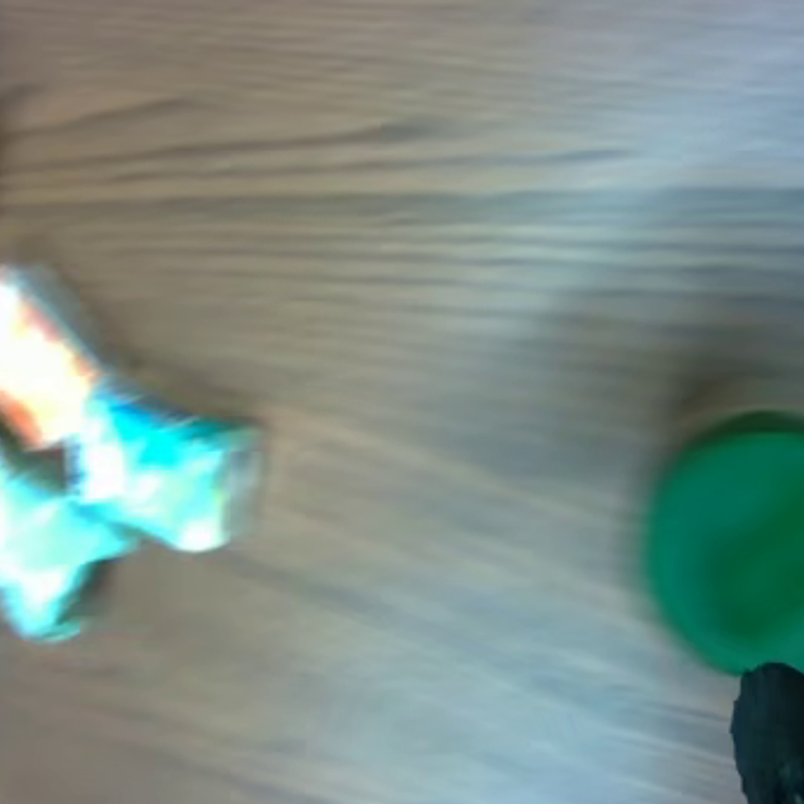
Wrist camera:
- Question for the scene: gripper goes 30 mm ahead in its facing direction — is the green cap still beyond it?
- yes
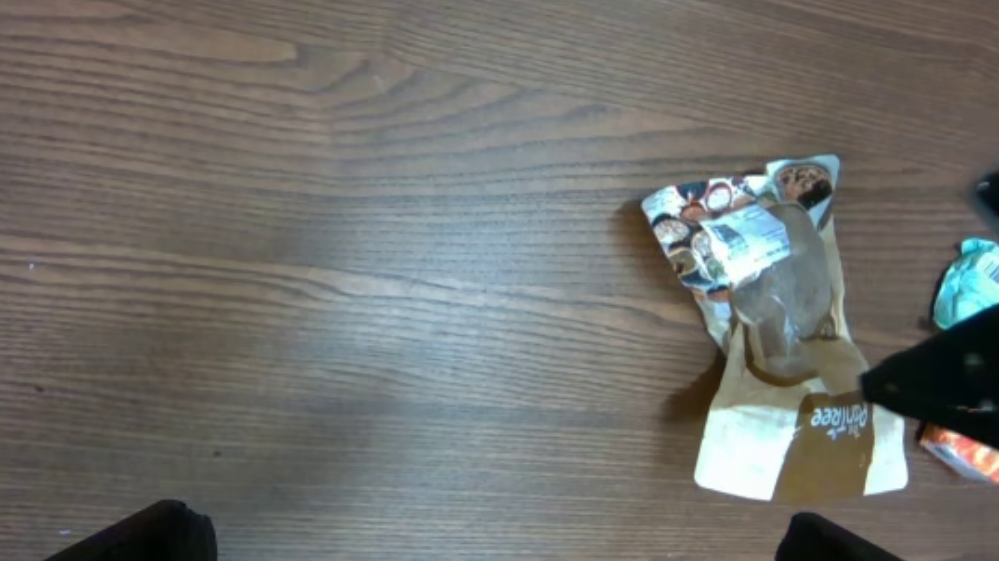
- Question for the scene: gripper goes 200 mm ahead in its facing direction — is the white label @ column 749, row 233 still beyond it?
- yes
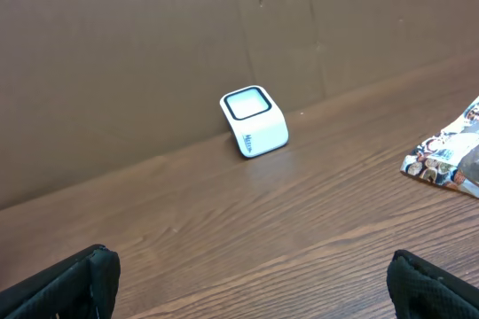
- Question for the scene: gripper goes 300 mm ahead in its facing direction — is the white label @ column 462, row 142 still beyond it?
- no
